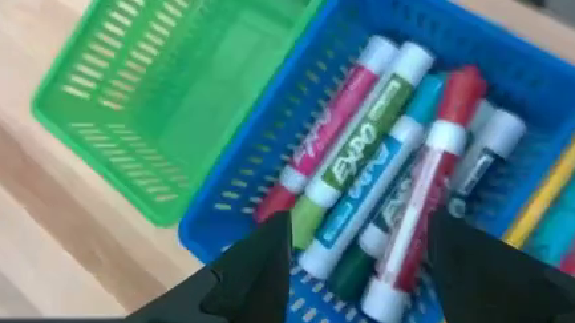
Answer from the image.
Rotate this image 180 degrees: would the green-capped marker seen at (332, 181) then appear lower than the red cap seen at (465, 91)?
No.
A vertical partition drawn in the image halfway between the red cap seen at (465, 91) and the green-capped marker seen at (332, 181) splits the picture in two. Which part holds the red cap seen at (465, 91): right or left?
Right.
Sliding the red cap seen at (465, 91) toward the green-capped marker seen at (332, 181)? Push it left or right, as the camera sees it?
Left.
